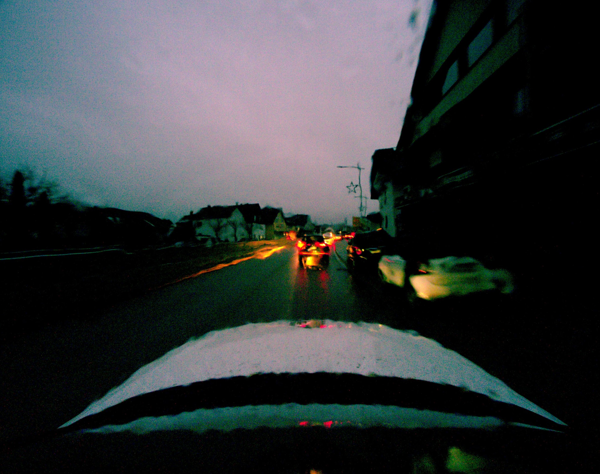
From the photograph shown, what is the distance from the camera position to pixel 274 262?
12929mm

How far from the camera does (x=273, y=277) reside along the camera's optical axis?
8349 mm

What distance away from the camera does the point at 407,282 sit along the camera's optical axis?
4.45 meters

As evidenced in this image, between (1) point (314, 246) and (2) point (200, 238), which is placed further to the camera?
(2) point (200, 238)

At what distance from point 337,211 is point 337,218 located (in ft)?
3.84

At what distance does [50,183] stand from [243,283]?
1141 inches

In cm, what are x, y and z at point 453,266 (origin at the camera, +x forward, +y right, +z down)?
(399, 276, 53)

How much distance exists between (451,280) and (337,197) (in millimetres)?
32321

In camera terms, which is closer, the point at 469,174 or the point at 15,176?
the point at 469,174

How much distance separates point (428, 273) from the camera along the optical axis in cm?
410

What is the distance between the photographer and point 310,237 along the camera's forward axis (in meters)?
12.9

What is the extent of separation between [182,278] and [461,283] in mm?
8599

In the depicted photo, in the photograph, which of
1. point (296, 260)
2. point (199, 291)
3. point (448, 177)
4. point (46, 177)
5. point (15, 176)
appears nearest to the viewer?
point (199, 291)

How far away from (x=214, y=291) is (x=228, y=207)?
5466 cm

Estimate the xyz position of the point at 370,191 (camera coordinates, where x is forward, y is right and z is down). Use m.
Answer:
(34.03, 10.66, -6.89)

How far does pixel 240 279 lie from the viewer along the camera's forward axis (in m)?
8.34

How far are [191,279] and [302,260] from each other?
235 inches

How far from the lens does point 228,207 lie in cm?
5904

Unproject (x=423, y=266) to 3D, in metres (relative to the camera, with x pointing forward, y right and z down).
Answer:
(4.15, 2.30, 0.53)

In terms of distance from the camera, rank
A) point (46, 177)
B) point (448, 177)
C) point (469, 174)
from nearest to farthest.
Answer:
point (469, 174)
point (448, 177)
point (46, 177)

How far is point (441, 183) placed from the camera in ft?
28.6

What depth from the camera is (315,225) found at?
12718 mm

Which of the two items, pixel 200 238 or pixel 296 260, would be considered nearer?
pixel 296 260
